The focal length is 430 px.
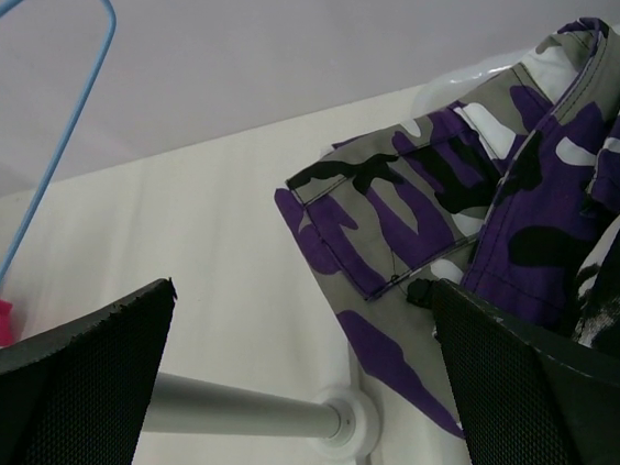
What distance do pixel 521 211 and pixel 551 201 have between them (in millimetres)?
21

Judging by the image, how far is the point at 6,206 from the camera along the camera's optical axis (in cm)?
70.4

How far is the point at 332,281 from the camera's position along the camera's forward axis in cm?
25.8

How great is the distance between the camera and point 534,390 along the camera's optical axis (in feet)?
0.28

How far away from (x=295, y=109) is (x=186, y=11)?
0.17 meters

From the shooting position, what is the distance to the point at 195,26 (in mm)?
430

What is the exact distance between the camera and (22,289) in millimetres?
602

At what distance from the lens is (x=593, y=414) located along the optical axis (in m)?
0.07

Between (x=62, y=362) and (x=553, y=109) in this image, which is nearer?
(x=62, y=362)

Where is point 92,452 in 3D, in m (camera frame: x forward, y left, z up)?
(0.096, 0.049, -0.049)

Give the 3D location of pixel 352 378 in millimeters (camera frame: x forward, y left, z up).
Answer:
(368, -36, -125)

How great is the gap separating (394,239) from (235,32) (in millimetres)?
299

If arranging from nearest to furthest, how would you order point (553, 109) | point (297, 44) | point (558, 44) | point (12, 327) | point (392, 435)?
point (553, 109)
point (558, 44)
point (392, 435)
point (297, 44)
point (12, 327)

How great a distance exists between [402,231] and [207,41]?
0.32 metres

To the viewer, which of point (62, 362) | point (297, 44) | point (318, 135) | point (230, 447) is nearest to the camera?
point (62, 362)

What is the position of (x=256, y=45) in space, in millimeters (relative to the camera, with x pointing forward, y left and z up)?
(450, 56, 196)

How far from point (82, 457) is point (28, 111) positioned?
1.902 ft

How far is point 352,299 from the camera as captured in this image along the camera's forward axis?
0.25 meters

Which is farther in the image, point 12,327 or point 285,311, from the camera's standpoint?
point 12,327

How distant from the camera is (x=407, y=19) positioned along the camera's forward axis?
1.374ft

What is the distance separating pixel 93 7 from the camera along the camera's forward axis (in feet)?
1.35

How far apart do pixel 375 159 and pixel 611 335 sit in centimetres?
17.4
